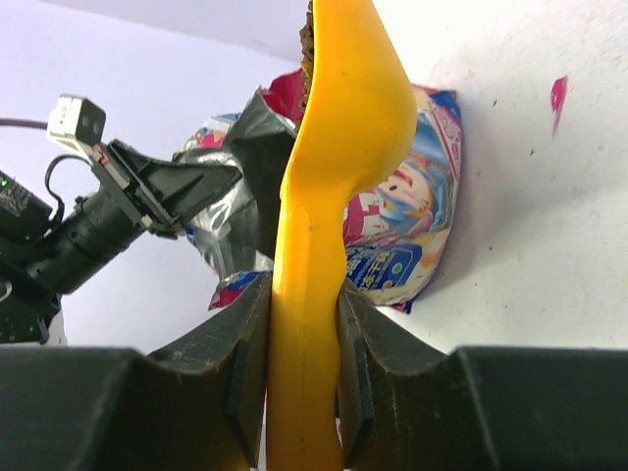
> Order the point at <78, 137> and the point at <145, 27> by distance to the camera: which is closest?
the point at <78, 137>
> Work out how far the point at <439, 67> is from the camera's viewpoint.
approximately 512 millimeters
> From this vantage point, how far off is the point at <238, 180>?
approximately 357 millimeters
> how far away is the point at <159, 80> from the camera in this shot
approximately 903 millimeters
> What's the camera depth reading for the point at <235, 159>?
approximately 349 millimeters
